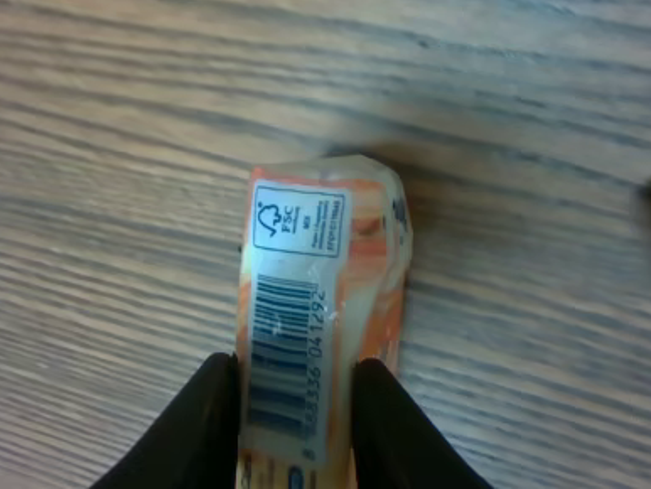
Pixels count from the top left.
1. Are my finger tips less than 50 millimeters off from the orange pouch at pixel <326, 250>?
Yep
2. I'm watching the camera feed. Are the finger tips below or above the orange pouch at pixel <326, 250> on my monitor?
Below
